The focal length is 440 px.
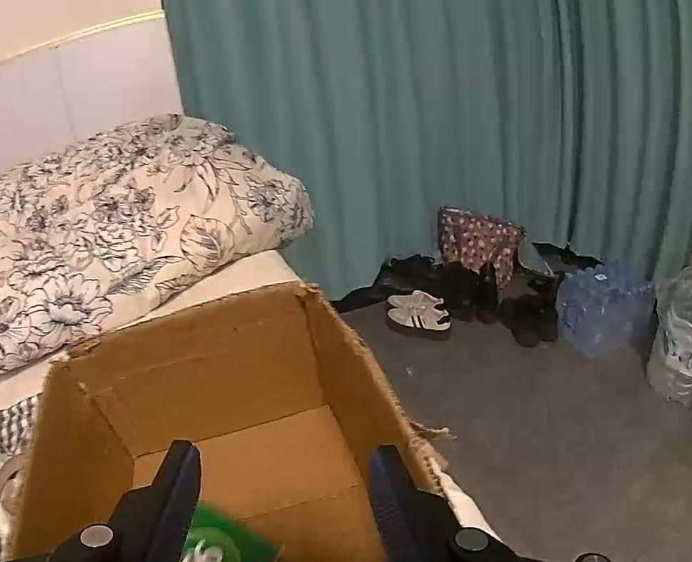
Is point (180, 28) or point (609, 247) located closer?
point (180, 28)

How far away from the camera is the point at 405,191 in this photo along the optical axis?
169.5 centimetres

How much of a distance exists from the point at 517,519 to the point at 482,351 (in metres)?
0.635

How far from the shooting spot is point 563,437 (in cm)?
107.0

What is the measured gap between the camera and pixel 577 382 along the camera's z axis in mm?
1254

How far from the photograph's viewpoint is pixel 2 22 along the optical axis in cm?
80.0

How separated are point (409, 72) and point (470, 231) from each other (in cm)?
69.4

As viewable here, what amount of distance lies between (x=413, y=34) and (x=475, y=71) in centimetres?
31.2

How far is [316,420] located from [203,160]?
56.2 centimetres

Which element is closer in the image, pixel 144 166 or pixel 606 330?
pixel 144 166

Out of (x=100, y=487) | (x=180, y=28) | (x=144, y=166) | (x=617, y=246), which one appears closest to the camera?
(x=100, y=487)

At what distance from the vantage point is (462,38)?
1485mm

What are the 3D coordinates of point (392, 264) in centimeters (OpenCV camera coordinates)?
(18.6, -6.9, 177.5)

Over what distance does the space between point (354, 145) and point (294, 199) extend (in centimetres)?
74.5

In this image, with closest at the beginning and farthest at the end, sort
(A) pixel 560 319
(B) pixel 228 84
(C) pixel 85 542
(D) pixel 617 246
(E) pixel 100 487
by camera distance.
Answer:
(C) pixel 85 542, (E) pixel 100 487, (B) pixel 228 84, (A) pixel 560 319, (D) pixel 617 246

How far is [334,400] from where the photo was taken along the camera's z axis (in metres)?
0.373

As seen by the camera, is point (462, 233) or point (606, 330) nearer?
point (606, 330)

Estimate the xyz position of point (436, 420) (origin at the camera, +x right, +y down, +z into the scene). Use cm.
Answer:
(25.9, 38.0, 116.9)

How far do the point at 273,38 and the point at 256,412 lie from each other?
4.013 ft

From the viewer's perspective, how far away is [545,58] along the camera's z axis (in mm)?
1605

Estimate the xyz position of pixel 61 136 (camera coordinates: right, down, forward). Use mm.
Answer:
(-784, -444, 1019)

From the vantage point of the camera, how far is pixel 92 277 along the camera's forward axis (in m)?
0.584

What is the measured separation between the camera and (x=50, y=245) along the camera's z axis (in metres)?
0.608
